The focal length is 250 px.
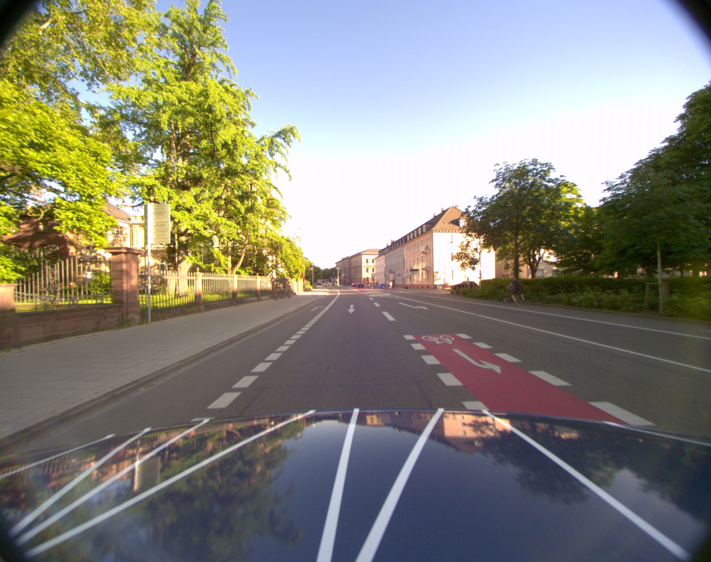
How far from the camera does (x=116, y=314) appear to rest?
8.40 metres

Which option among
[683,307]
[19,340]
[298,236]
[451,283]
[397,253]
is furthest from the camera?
[397,253]

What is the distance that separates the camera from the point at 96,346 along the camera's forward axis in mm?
6634

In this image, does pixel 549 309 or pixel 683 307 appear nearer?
pixel 683 307

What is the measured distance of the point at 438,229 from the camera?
153 ft

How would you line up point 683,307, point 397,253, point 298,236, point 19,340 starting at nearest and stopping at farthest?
point 19,340 → point 683,307 → point 298,236 → point 397,253

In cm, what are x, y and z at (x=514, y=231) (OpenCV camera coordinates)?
(1260, -418, 2000)

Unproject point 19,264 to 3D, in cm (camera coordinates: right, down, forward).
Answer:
(-1199, -67, 887)

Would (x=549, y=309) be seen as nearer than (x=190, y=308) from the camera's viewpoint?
No

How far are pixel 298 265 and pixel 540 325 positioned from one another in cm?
2390

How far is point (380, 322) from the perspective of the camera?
10.4 meters

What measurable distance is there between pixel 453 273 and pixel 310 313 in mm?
39465

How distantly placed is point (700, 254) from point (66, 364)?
26942mm

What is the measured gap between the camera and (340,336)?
7928mm

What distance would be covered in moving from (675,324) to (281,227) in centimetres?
2597

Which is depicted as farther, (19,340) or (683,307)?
(683,307)

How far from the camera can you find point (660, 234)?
1046 cm

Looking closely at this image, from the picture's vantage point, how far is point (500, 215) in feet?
55.4

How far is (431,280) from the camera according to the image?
4888 cm

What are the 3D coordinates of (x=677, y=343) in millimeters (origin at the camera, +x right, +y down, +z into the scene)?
(8134, 1515, 6335)

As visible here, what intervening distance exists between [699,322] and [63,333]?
20.4 metres

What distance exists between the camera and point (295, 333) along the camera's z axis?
8704 millimetres

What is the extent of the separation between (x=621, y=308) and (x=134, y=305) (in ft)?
67.0
